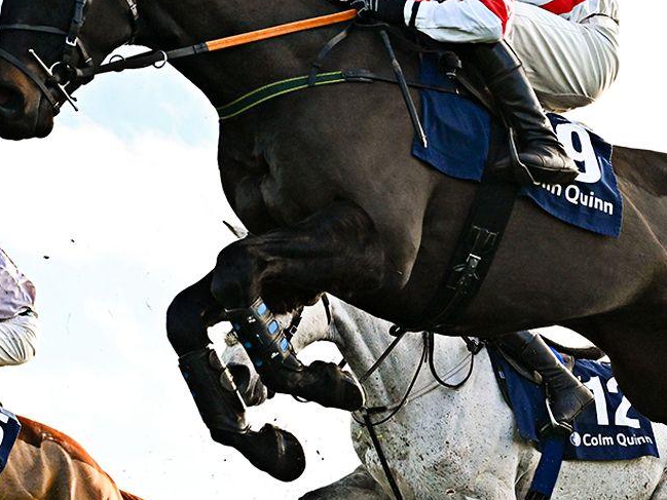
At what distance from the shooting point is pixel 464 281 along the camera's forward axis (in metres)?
4.99

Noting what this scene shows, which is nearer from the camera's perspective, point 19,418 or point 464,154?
point 464,154

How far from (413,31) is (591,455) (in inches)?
151

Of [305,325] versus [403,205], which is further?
[305,325]

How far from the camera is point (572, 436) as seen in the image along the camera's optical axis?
816 cm

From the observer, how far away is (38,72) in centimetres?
479

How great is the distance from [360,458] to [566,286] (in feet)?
9.08

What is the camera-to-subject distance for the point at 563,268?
522 cm

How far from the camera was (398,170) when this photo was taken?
487cm

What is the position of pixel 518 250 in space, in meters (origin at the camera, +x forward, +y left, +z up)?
(5.11, -0.66, 0.00)

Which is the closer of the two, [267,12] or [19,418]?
[267,12]

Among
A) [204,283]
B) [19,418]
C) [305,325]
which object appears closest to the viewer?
[204,283]

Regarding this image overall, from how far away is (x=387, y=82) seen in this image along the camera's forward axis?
5.07 meters

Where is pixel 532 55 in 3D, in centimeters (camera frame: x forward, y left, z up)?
(537, -74, 72)

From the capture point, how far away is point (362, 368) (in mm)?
7909

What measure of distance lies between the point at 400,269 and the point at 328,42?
91 cm

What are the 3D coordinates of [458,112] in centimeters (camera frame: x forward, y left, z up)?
(512, -45, 49)

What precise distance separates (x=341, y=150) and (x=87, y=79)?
93 centimetres

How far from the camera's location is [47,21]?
16.0ft

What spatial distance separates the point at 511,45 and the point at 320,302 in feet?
9.12

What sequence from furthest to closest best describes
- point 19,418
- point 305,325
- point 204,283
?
point 19,418 > point 305,325 > point 204,283

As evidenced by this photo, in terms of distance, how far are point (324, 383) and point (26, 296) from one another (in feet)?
16.3

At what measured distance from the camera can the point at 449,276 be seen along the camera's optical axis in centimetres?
498
